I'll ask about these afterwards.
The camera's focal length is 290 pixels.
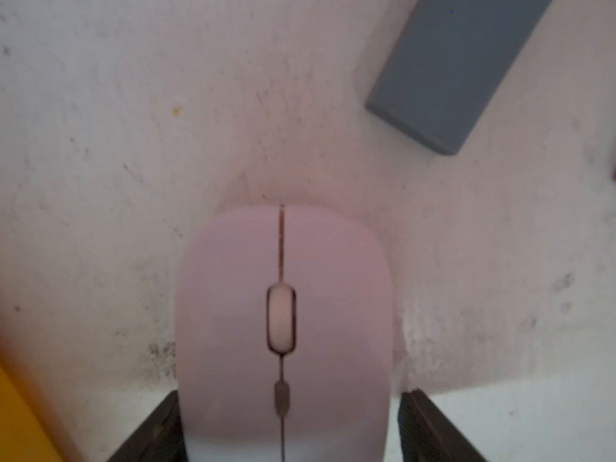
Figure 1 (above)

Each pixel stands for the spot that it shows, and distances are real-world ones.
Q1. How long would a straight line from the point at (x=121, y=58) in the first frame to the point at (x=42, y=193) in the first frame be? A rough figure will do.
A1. about 42 mm

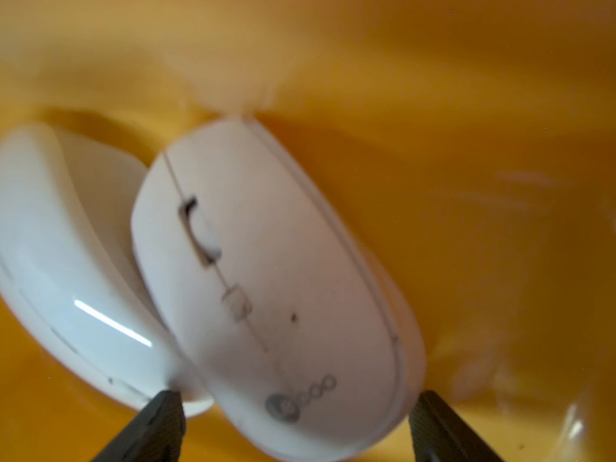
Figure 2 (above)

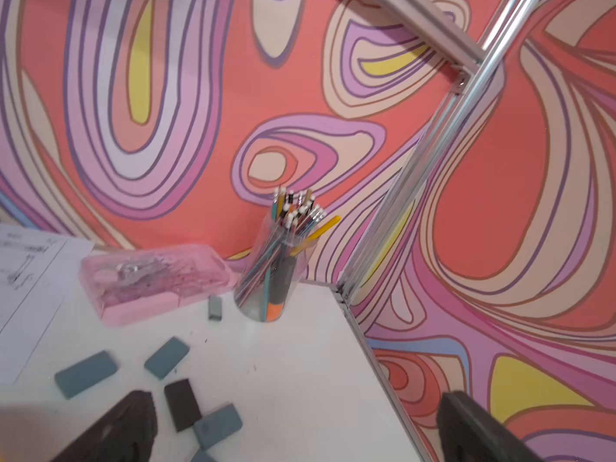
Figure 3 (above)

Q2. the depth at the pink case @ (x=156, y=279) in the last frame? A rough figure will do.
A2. about 398 mm

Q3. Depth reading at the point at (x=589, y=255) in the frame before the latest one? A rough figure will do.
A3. about 80 mm

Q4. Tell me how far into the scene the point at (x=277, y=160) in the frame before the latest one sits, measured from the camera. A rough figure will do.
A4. about 75 mm

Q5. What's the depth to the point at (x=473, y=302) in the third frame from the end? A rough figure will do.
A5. about 89 mm

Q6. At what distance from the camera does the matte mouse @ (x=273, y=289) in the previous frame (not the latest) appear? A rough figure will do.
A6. about 76 mm

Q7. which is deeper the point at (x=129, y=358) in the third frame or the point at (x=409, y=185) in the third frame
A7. the point at (x=409, y=185) in the third frame

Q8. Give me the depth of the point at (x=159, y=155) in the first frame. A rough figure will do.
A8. about 79 mm

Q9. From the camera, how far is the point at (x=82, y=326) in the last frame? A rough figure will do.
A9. about 320 mm

